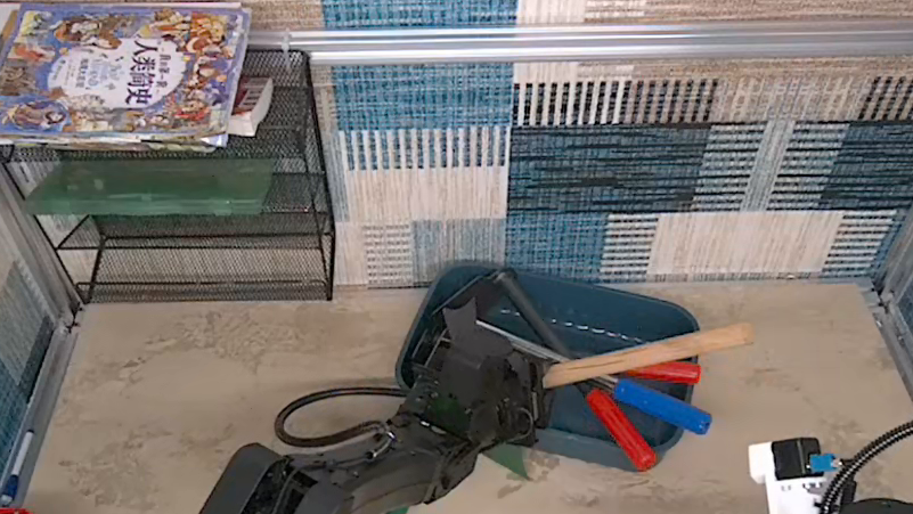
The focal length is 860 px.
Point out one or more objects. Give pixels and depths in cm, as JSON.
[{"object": "green board on shelf", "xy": [195, 188], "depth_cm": 102.4}, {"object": "black wire shelf rack", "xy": [245, 220], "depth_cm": 117.3}]
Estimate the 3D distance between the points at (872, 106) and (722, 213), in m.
0.22
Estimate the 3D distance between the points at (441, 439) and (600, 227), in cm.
52.8
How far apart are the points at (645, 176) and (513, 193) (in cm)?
17.5
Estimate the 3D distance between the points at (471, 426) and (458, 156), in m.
0.44
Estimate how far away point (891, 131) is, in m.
1.09
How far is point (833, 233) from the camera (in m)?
1.21
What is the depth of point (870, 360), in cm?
115.6
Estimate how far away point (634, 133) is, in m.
1.09
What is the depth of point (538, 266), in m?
1.25
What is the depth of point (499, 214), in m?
1.18
